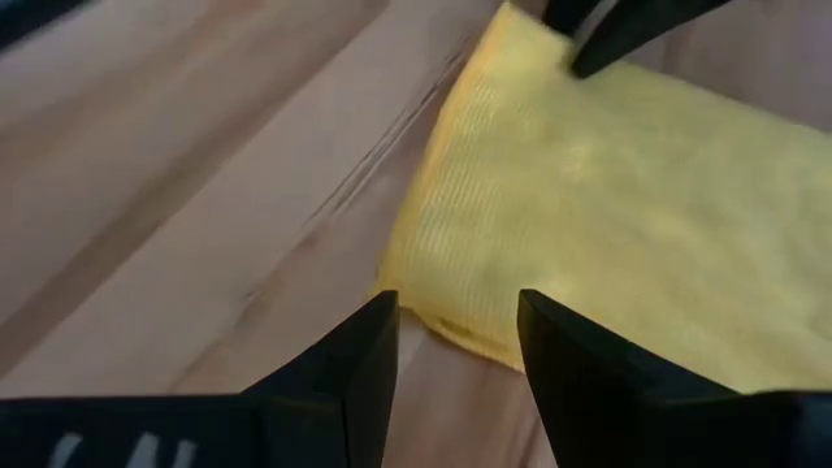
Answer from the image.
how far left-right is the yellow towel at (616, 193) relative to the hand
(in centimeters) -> 6.2 cm right
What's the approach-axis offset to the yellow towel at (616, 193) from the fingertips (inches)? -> 2.1 in
